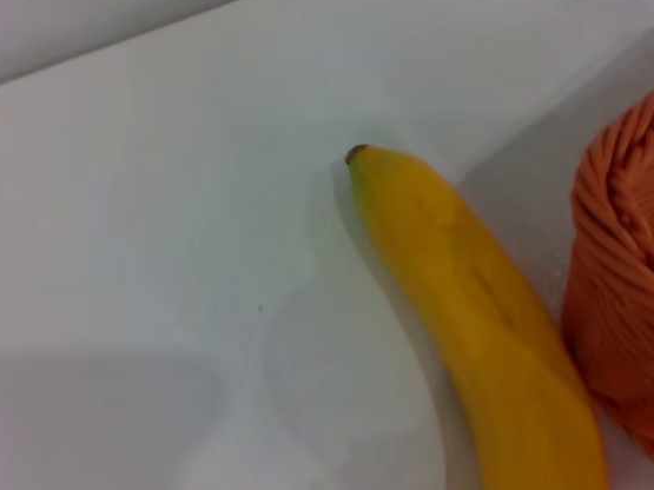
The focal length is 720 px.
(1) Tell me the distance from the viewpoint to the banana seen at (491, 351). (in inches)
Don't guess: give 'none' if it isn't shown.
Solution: 9.3
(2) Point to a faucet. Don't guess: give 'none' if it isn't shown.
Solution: none
